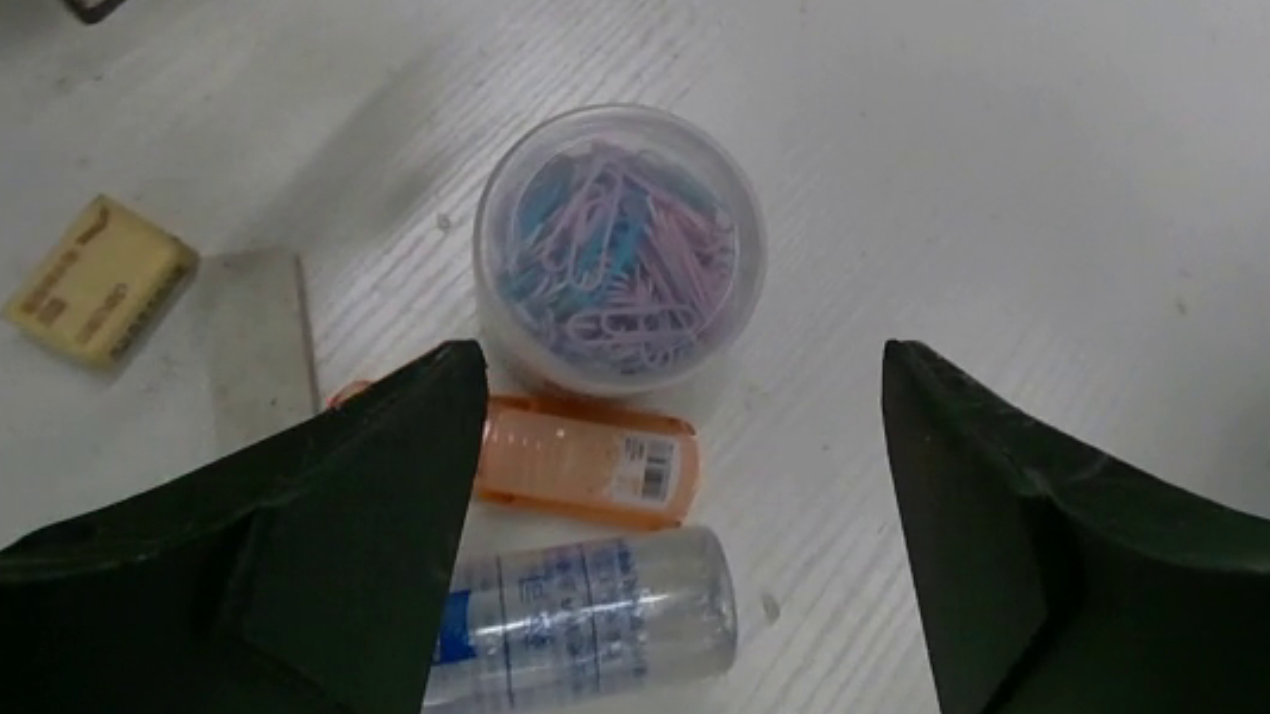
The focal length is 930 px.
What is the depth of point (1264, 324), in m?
0.279
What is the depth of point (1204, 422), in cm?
26.7
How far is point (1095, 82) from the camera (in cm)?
28.4
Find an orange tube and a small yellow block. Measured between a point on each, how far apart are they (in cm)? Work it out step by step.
Orange tube: pixel (583, 460), depth ≈ 21.4 cm
Small yellow block: pixel (101, 284), depth ≈ 19.9 cm
Offset across the image ≈ 11.0 cm
Depth offset = 21.4 − 19.9 = 1.5 cm
Straight-line distance = √(offset across the image² + depth offset²) = √(11.0² + 1.5²) = 11.1 cm
